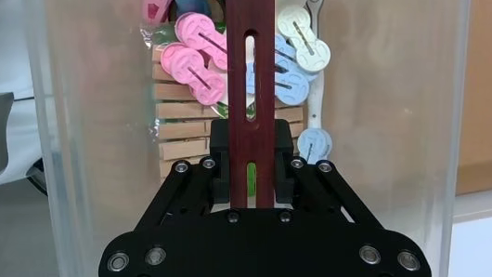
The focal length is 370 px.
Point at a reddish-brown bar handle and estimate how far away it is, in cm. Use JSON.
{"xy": [250, 6], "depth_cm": 14.6}
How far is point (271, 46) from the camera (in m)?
0.15
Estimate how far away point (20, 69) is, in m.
0.48
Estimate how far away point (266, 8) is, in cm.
14.7
